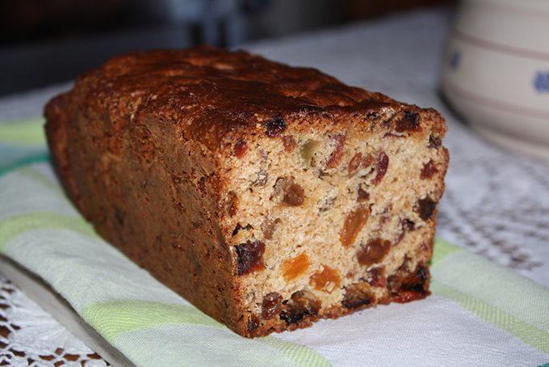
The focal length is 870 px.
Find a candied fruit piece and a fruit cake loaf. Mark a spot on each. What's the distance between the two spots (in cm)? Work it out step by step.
Candied fruit piece: pixel (354, 225), depth ≈ 38.3 cm
Fruit cake loaf: pixel (252, 183), depth ≈ 35.3 cm
Offset across the image ≈ 4.8 cm
Depth offset = 38.3 - 35.3 = 3.0 cm
Straight-line distance = √(offset across the image² + depth offset²) = √(4.8² + 3.0²) = 5.7 cm
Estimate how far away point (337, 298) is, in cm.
38.8
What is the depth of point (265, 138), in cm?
34.8
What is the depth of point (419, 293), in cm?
40.0
